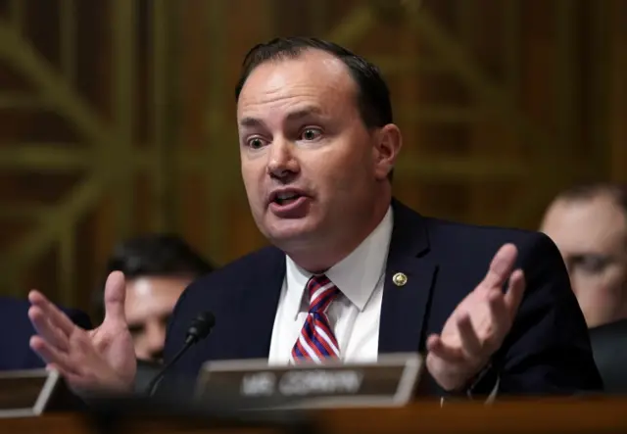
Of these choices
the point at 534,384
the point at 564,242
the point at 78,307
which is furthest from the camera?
the point at 78,307

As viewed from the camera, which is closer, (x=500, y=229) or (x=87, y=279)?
(x=500, y=229)

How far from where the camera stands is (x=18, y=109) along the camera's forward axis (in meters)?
11.3

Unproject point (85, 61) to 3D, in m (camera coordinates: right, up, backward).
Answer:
(-0.98, 0.67, -11.31)

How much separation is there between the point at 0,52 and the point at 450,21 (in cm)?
195

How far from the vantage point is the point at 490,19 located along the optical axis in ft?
37.3

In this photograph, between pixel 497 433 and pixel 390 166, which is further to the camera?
pixel 390 166

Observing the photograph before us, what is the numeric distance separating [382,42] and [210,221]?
108 centimetres

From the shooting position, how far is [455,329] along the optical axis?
4.30 metres

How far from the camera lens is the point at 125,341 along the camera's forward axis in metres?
4.82

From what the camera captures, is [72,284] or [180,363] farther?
[72,284]

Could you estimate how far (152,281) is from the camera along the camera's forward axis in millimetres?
7902

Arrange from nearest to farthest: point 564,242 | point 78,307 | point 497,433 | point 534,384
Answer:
1. point 497,433
2. point 534,384
3. point 564,242
4. point 78,307

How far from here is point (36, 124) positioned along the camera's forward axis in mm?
11305

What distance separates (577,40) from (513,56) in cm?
29

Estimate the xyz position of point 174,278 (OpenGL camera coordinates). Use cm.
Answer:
(-42, -19, -793)

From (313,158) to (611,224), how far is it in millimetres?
2392

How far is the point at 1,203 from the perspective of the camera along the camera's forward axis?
37.0ft

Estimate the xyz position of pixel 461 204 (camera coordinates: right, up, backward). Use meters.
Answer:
(0.65, 0.06, -11.45)

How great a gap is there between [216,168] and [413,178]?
0.86 meters

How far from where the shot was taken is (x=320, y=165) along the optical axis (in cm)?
519

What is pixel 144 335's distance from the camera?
7828mm

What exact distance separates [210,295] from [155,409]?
3.18m
